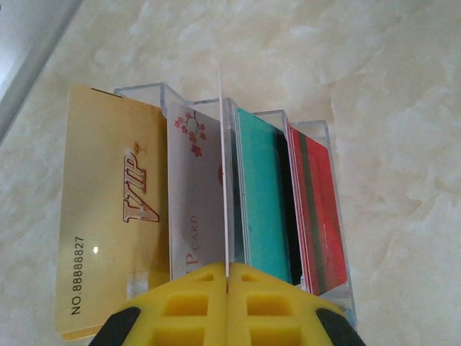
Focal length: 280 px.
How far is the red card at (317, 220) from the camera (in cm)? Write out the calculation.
Physical size: about 8.5 cm
Opposite edges: (305, 134), (327, 291)
Size in pixels = sqrt((327 - 305)^2 + (291 - 134)^2) = 159 px
Depth = focal length * physical size / size in pixels = 280 * 8.5 / 159 = 15.0 cm
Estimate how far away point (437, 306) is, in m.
0.162
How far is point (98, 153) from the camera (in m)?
0.106
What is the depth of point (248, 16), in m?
0.231
